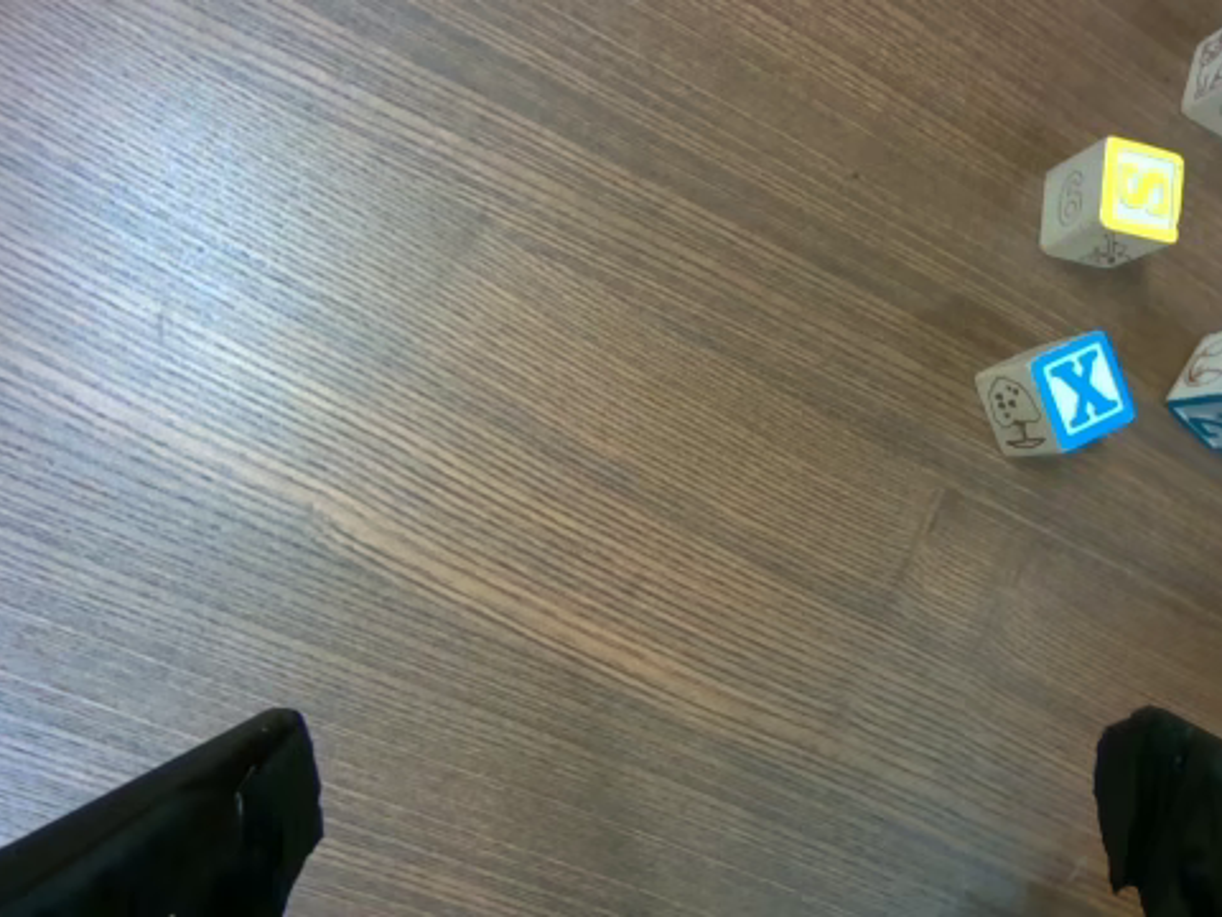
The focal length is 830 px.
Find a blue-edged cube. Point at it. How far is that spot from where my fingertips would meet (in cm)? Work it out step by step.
Where the fingertips would meet: pixel (712, 753), depth ~ 9.5 cm
Blue-edged cube: pixel (1057, 396), depth ~ 24.7 cm
Forward = object depth - fingertip depth = 24.7 - 9.5 = 15.2 cm
Right of the fingertips ~ 10.2 cm
Down from the fingertips ~ -5.3 cm
Total distance = sqrt(forward**2 + right**2 + down**2) = sqrt(15.2**2 + 10.2**2 + (-5.3)**2) = 19.1 cm
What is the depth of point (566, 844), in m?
0.234
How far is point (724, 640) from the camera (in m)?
0.249
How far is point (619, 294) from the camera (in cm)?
24.7
